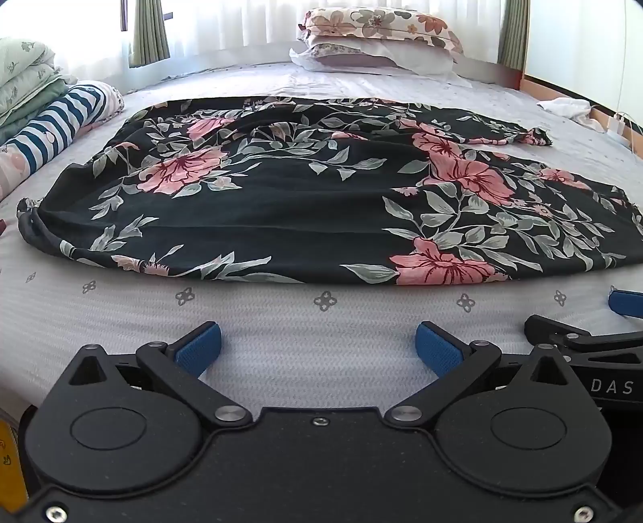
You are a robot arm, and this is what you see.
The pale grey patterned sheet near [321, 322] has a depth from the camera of 6 inches.
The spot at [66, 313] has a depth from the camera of 6 inches.
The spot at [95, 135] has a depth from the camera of 21 inches.
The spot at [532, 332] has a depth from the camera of 5 inches.
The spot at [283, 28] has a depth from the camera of 51 inches.
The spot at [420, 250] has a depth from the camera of 7 inches.
